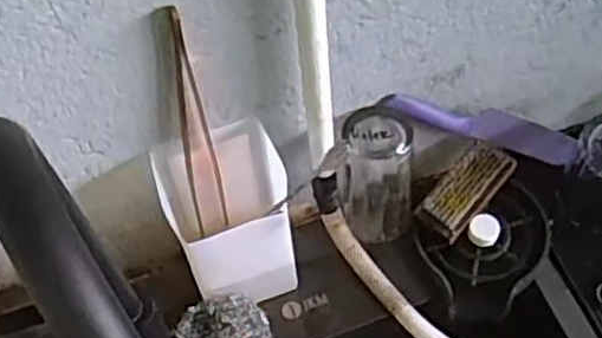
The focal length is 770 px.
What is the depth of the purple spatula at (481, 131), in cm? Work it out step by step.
Opposite edges: (384, 96), (581, 155)
Actual span ≈ 19.0 cm
Span in pixels = √((581 − 384)² + (155 − 96)²) = 206 px
Depth = focal length × actual span ÷ span in pixels = 770 × 19.0 ÷ 206 = 71.0 cm
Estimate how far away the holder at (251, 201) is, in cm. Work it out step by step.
Opposite edges: (214, 129), (269, 300)
Actual span ≈ 15.0 cm
Span in pixels = √((269 − 214)² + (300 − 129)²) = 180 px
Depth = focal length × actual span ÷ span in pixels = 770 × 15.0 ÷ 180 = 64.2 cm
